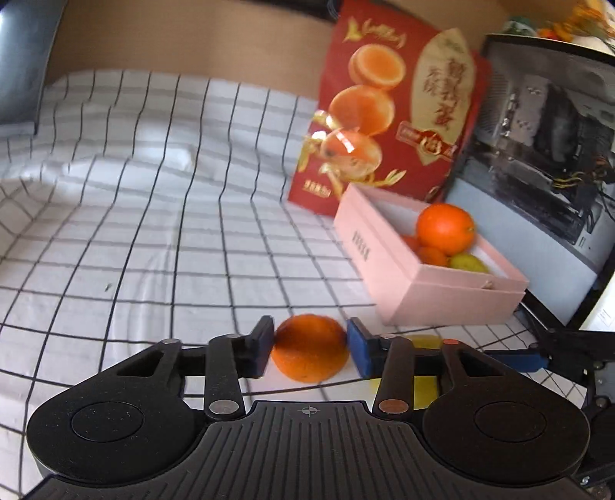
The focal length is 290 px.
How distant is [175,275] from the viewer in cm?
22.9

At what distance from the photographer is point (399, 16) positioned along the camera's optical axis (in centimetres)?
30.3

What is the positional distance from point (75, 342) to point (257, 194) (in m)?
0.321

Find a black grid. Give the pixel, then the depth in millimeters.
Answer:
(161, 239), 267 millimeters

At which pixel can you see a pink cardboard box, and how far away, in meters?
(430, 284), 0.232 meters

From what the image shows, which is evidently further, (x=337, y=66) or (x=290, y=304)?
(x=337, y=66)

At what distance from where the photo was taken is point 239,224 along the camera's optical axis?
33.9 cm

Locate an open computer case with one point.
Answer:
(545,127)

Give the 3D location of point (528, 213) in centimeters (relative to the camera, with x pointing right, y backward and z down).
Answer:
(38.5, -38.9, -7.0)

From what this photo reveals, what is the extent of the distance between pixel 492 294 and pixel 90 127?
0.549 metres

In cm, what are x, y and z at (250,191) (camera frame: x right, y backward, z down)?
(-8.2, -40.6, -9.0)

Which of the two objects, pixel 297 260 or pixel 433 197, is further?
pixel 433 197

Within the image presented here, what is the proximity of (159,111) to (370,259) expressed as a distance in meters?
0.366

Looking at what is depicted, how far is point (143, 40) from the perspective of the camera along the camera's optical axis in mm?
285

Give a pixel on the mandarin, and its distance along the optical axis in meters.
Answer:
(309, 348), 0.130 meters

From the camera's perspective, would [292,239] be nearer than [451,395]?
No

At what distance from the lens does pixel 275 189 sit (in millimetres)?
430

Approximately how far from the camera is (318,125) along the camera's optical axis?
1.261ft

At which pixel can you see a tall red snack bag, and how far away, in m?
[396, 115], 0.360 m

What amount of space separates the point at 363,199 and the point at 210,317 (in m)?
0.219

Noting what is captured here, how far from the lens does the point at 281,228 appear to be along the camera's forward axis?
359 millimetres

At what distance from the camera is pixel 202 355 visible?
0.088 meters
